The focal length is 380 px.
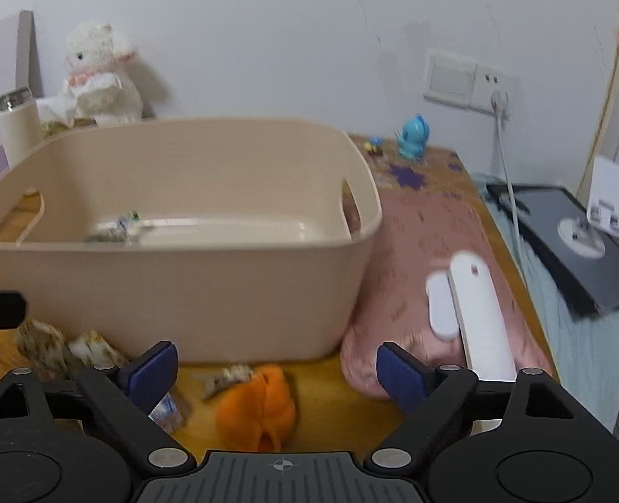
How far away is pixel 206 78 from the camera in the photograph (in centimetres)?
61.4

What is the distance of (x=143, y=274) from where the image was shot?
0.190 m

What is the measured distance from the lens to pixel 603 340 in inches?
16.74

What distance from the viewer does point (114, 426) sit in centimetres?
6.1

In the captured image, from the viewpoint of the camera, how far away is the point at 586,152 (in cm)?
61.1

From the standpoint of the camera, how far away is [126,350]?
9.53 inches

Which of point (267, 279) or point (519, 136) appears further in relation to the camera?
point (519, 136)

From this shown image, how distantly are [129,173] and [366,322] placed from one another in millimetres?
282

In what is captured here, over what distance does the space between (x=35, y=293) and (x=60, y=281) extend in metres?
0.030

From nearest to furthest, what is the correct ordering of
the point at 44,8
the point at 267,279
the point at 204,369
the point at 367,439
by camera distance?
the point at 267,279 → the point at 367,439 → the point at 204,369 → the point at 44,8

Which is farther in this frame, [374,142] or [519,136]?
[519,136]

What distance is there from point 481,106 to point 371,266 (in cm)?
49.7

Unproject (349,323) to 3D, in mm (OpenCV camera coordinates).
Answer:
(28, 50, 259)

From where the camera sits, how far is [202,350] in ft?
0.796

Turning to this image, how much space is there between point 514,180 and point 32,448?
804 mm

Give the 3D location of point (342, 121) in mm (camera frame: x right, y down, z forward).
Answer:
(61, -232, 649)

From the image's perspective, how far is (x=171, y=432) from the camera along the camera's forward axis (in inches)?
8.30

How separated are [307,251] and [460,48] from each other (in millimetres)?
559

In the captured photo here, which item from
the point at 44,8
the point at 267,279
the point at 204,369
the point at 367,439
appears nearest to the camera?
the point at 267,279

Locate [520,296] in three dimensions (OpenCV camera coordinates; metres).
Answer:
(0.217, 0.045, 0.342)

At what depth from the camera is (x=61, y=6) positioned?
1.667 ft

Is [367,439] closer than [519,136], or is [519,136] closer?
[367,439]

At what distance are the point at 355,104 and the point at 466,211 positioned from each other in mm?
368
